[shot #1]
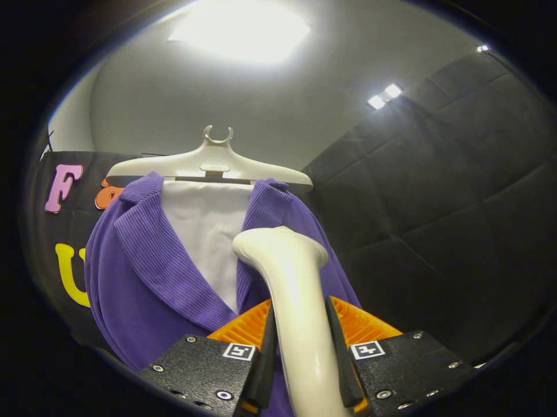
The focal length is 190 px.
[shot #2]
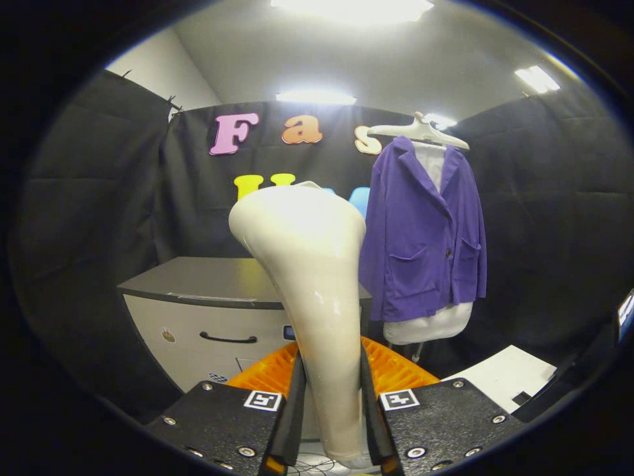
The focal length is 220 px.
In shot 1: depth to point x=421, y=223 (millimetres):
470
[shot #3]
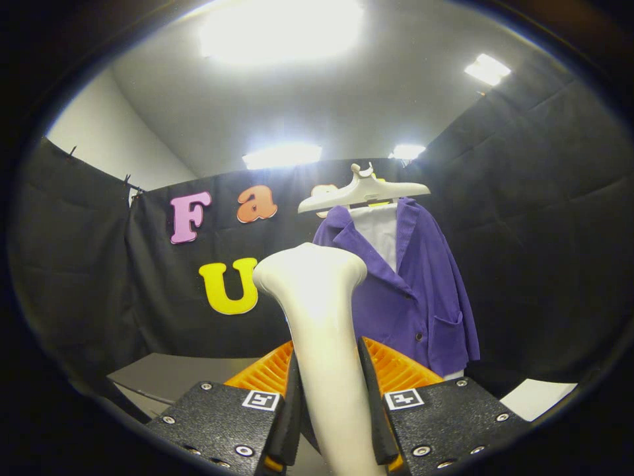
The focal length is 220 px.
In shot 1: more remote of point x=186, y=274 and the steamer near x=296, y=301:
point x=186, y=274
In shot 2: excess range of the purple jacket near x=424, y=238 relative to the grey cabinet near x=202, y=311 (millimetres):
224
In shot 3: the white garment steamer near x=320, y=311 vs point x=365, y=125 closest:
white garment steamer near x=320, y=311
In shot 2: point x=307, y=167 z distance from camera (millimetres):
1121
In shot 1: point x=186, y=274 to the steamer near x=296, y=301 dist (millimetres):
115
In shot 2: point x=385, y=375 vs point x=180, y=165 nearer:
point x=385, y=375
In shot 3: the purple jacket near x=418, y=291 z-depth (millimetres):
457
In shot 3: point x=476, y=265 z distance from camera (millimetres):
793
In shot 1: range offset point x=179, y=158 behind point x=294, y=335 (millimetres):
194
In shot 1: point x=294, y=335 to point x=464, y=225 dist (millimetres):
567
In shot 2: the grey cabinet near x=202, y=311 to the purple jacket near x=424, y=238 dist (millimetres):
574
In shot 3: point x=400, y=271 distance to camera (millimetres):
479
